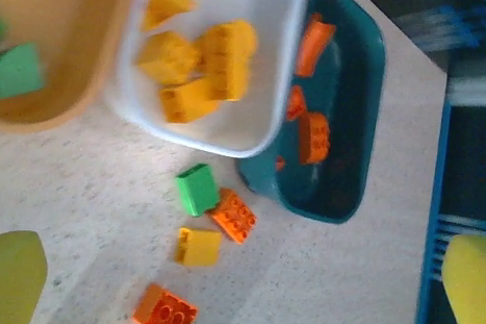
Scrolling through this picture from its lower end, which of the yellow lego @ (199, 246) or the green lego @ (199, 191) do you come across first?
Answer:
the yellow lego
From the wrist camera's view, if the gripper slides left, is it moving toward or away from the yellow lego @ (199, 246)?
Answer:
toward
